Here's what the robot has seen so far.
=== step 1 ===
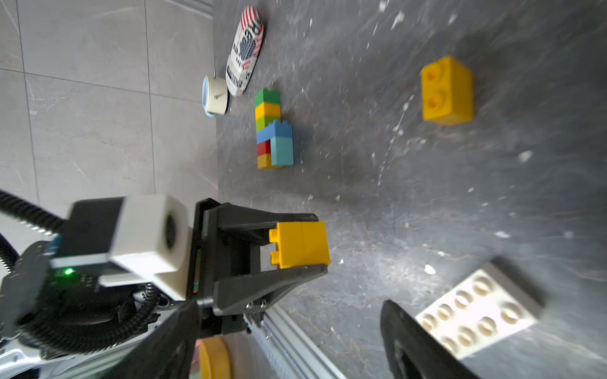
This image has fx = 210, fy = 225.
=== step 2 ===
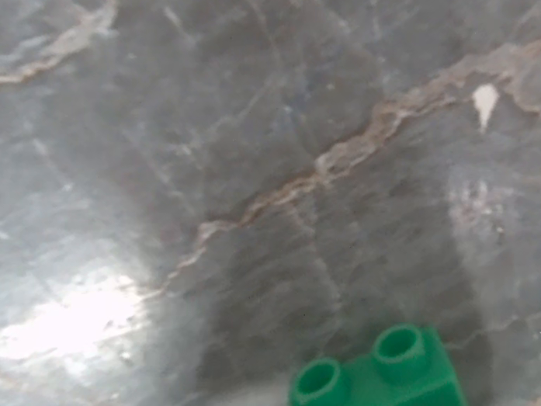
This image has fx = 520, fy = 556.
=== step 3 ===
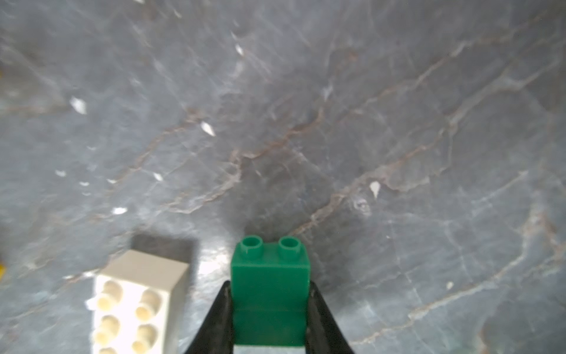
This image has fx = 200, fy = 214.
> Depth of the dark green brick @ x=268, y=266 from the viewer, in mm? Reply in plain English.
Looks like 76 mm.
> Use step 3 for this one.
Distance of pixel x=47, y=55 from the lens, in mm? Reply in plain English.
About 87 mm from the camera.
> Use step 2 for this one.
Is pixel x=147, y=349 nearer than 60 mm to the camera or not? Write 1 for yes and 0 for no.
0
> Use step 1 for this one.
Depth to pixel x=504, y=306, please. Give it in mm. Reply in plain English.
The depth is 129 mm.
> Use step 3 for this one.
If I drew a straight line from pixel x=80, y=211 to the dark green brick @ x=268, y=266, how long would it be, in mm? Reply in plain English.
101 mm or so.
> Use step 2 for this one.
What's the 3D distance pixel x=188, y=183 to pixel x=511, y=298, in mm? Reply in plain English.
That's roughly 66 mm.
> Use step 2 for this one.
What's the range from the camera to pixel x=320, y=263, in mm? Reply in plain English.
About 98 mm.
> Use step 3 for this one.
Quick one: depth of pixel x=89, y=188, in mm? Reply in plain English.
About 98 mm from the camera.
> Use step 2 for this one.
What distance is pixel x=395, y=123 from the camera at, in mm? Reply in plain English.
I'd estimate 88 mm.
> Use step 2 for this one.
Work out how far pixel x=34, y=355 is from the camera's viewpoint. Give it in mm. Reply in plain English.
106 mm from the camera.
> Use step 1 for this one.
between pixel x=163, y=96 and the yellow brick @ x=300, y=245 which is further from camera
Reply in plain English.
Pixel x=163, y=96 is farther.
